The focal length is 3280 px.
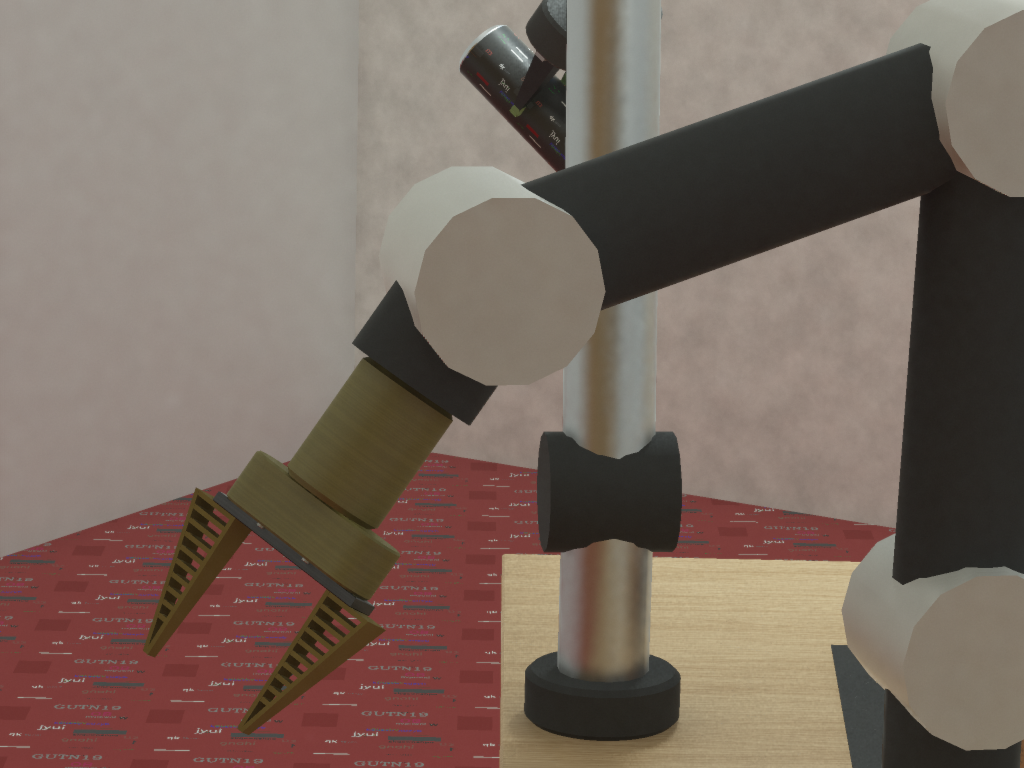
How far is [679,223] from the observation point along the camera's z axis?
1.66 metres

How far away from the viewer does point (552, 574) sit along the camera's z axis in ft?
8.44

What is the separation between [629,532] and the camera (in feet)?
7.08

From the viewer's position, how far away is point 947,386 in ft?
5.60

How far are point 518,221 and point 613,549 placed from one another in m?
0.57

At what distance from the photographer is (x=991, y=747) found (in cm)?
172.8

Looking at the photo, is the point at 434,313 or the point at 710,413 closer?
the point at 434,313

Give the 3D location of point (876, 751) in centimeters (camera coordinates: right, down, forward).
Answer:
(24.0, 24.2, 216.1)

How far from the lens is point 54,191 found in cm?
486.4

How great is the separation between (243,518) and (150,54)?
3.41m

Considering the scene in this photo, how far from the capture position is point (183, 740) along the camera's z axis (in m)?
4.06

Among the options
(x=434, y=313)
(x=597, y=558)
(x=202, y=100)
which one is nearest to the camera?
(x=434, y=313)

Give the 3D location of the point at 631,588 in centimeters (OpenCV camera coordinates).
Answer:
(7.9, 13.6, 217.4)

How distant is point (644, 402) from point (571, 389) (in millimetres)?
49

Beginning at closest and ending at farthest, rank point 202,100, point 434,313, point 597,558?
1. point 434,313
2. point 597,558
3. point 202,100

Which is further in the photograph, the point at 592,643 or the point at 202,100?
the point at 202,100

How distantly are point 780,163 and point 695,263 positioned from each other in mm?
67

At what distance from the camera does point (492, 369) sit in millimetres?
1640

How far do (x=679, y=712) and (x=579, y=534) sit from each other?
15.3 centimetres

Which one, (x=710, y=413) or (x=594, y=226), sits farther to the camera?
(x=710, y=413)

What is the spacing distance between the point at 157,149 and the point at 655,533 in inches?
118.73

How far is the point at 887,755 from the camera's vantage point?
69.77 inches

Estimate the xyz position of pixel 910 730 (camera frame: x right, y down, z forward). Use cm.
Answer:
(21.3, 18.5, 175.2)
